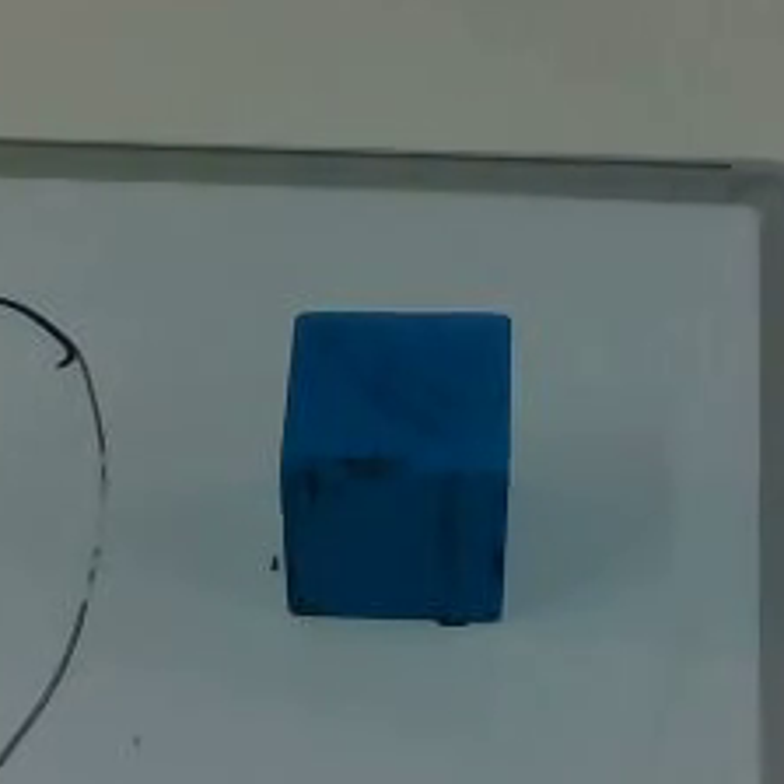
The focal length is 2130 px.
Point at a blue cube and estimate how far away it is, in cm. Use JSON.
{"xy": [397, 418], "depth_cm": 44.4}
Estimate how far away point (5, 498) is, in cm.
50.8
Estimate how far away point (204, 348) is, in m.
0.537
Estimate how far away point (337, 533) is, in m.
0.454
